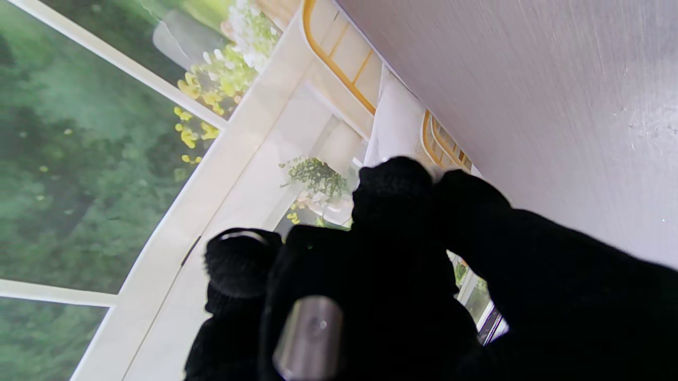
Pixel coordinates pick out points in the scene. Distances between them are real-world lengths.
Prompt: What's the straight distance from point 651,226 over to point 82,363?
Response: ~29.8 inches

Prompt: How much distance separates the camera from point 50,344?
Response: ~10.6 inches

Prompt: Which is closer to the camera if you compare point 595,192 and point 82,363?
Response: Point 82,363

